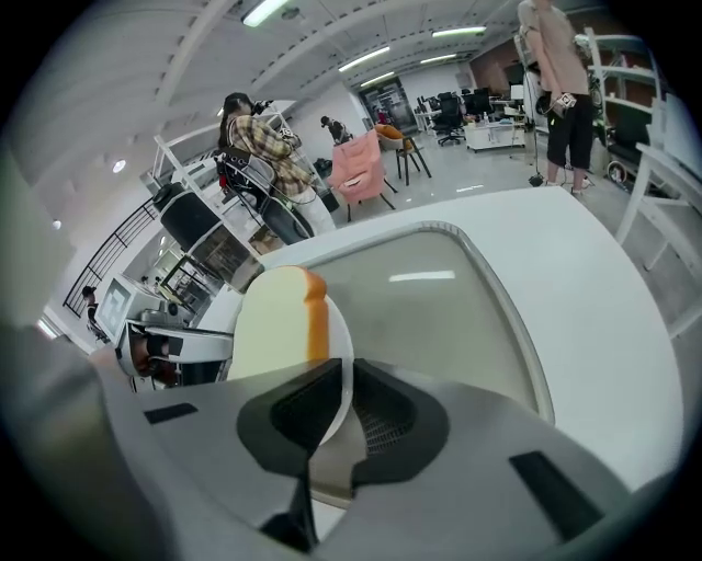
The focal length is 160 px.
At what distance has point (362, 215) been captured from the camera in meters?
2.051

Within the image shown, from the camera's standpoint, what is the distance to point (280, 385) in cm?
7.1

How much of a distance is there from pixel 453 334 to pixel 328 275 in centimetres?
16.5

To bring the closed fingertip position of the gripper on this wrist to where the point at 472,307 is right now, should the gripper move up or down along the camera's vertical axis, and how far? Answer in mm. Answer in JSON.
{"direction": "up", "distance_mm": 30}

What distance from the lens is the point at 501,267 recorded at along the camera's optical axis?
0.120 m

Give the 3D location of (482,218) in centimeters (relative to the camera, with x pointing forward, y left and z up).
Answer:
(16.7, -16.3, 7.4)

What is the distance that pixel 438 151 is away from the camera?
2.657 m

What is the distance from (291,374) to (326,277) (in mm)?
153

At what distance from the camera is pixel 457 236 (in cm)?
16.1

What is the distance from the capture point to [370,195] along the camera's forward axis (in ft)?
5.839

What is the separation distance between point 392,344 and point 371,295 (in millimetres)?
58

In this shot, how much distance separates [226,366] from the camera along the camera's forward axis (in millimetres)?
194

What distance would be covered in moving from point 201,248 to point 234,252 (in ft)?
0.201

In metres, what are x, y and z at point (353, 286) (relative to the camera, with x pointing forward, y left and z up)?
(0.190, -0.004, -0.010)

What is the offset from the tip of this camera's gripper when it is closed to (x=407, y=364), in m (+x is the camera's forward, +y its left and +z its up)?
(0.005, -0.049, -0.011)

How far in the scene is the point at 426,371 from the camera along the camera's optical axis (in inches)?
4.00

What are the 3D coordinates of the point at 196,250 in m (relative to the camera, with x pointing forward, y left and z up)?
(0.232, 0.273, 0.050)

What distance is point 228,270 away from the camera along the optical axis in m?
0.280

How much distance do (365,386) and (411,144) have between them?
253.5 cm

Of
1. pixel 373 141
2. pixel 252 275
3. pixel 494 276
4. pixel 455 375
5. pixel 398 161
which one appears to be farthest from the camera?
pixel 398 161

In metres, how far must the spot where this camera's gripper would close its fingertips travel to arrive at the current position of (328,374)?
0.019

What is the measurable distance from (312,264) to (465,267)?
0.685 ft

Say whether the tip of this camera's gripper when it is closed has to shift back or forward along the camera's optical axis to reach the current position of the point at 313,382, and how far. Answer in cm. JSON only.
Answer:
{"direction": "back", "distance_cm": 2.8}

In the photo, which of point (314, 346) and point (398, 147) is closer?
point (314, 346)

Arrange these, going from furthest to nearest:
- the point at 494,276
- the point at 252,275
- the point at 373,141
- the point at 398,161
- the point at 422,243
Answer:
1. the point at 398,161
2. the point at 373,141
3. the point at 252,275
4. the point at 422,243
5. the point at 494,276

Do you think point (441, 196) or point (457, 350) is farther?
point (441, 196)

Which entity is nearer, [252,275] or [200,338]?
[200,338]
